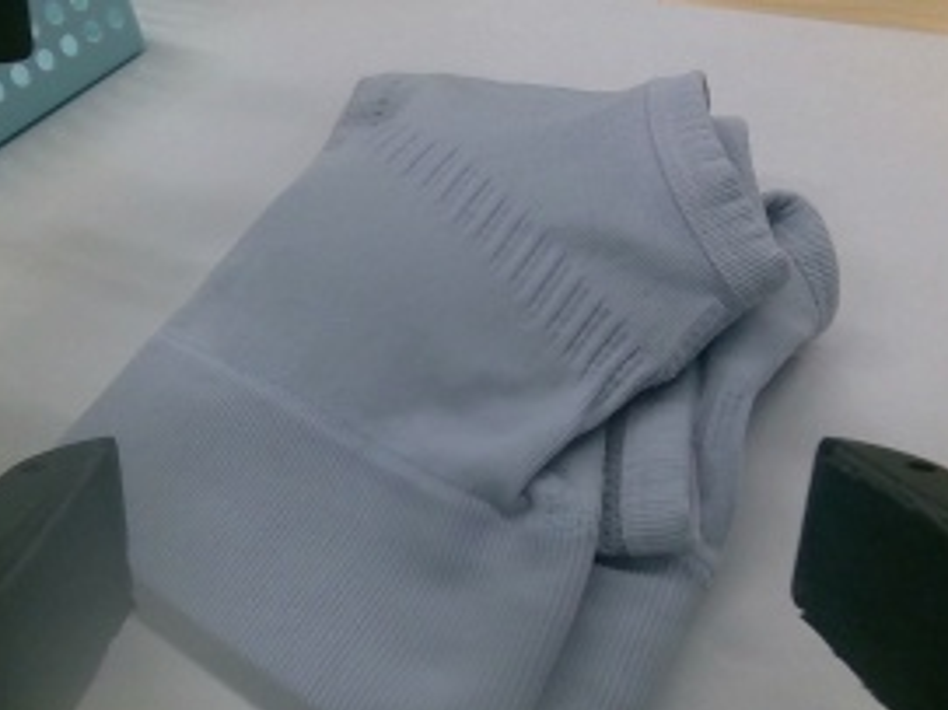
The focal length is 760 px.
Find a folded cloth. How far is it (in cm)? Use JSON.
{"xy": [474, 438], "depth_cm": 16.3}
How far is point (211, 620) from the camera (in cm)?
16.2
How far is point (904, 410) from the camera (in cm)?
18.8
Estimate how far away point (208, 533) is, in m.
0.172
